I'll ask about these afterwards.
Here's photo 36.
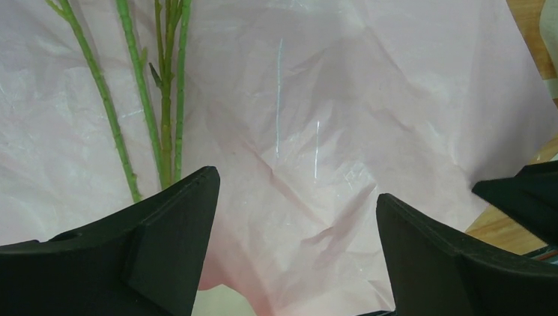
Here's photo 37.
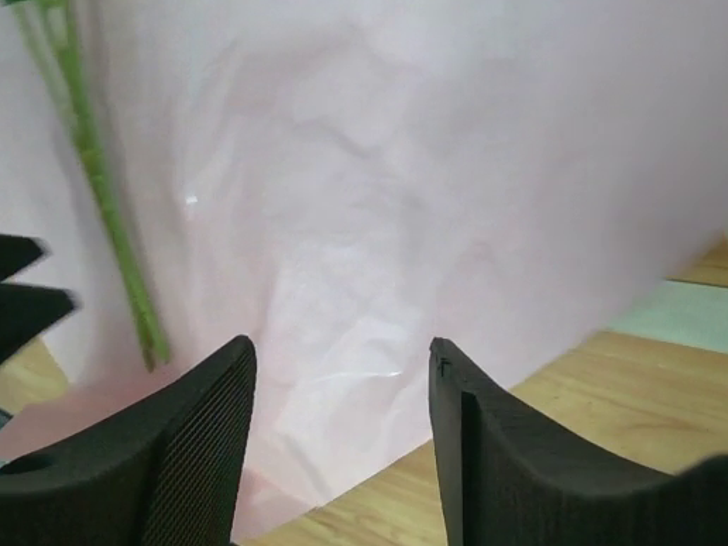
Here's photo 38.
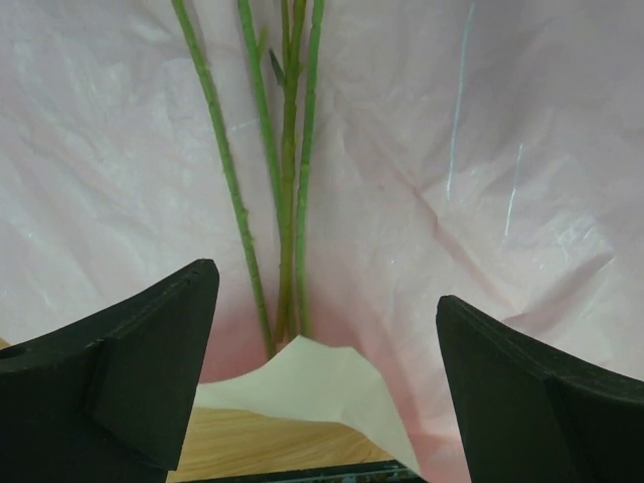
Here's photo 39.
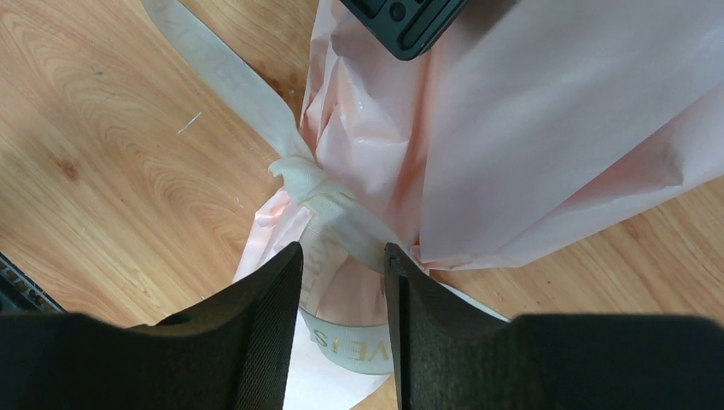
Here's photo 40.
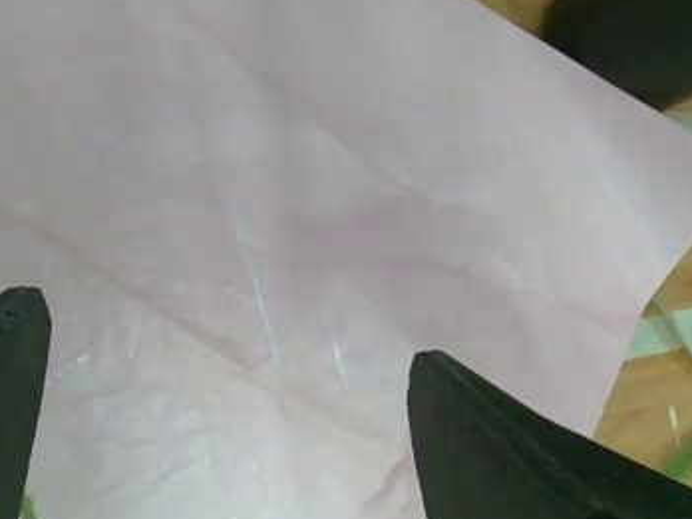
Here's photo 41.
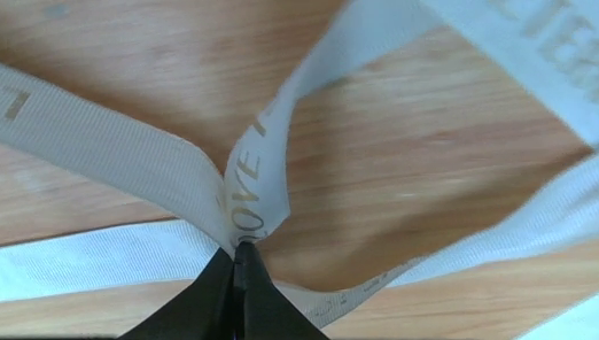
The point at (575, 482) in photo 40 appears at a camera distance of 9 centimetres.
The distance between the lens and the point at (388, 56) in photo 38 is 22 centimetres.
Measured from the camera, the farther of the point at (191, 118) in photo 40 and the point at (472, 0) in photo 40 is the point at (472, 0) in photo 40.
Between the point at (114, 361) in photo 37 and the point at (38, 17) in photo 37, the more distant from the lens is the point at (114, 361) in photo 37.
